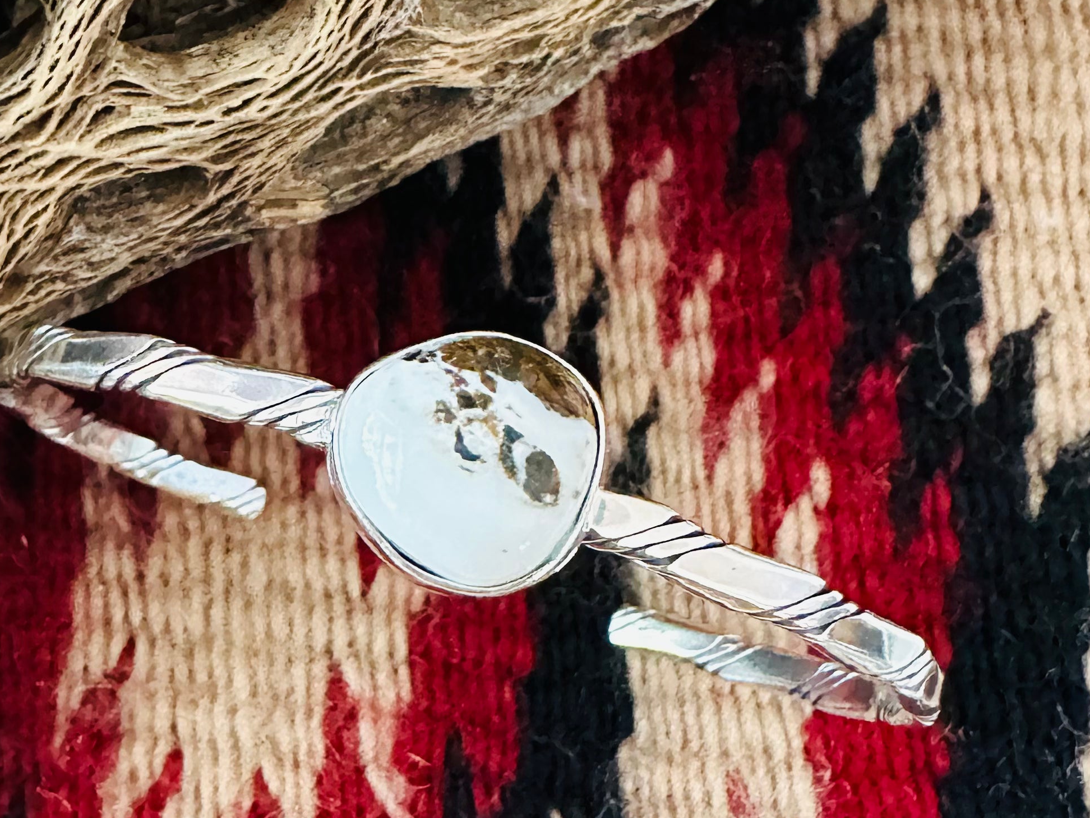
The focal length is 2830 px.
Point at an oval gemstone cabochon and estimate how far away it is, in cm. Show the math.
Position in the image: (471, 461)
Edge pixels: (335, 422), (595, 492)
Apparent span = √((595 - 335)² + (492 - 422)²) = 269 px
Real span ≈ 1.7 cm
Distance from the camera = focal length × real span / apparent span = 2830 × 1.7 / 269 = 17.9 cm
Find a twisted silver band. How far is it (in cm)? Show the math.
Position in the image: (606, 522)
Edge pixels: (9, 352), (938, 678)
Apparent span = √((938 - 9)² + (678 - 352)²) = 985 px
Real span ≈ 6.4 cm
Distance from the camera = focal length × real span / apparent span = 2830 × 6.4 / 985 = 18.4 cm
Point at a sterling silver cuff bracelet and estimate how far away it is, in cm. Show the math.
Position in the image: (477, 495)
Edge pixels: (30, 332), (938, 671)
Apparent span = √((938 - 30)² + (671 - 332)²) = 969 px
Real span ≈ 6.2 cm
Distance from the camera = focal length × real span / apparent span = 2830 × 6.2 / 969 = 18.1 cm
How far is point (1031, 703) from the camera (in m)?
0.204
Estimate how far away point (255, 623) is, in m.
0.206
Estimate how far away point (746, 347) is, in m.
0.209
